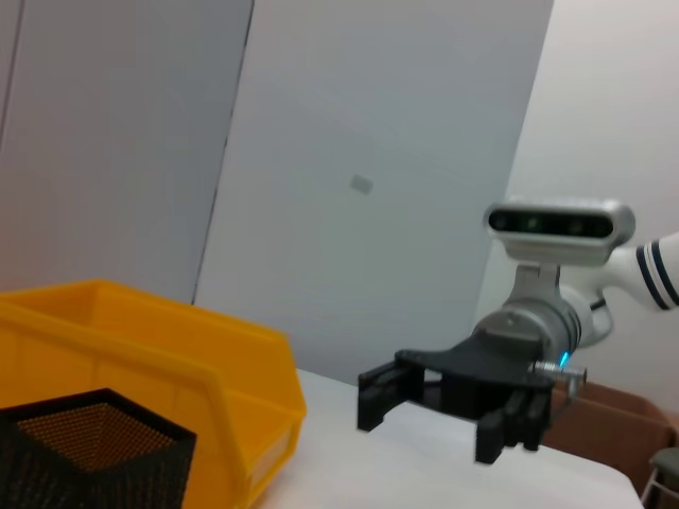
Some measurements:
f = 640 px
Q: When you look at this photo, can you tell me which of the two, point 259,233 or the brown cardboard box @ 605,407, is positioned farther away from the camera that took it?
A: the brown cardboard box @ 605,407
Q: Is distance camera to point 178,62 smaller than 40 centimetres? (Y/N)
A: N
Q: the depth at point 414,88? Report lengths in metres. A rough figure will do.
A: about 0.89 metres
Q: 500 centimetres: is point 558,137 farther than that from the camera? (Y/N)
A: N
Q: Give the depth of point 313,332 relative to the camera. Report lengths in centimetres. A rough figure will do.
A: about 93 centimetres
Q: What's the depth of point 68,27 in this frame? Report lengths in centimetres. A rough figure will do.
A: about 56 centimetres
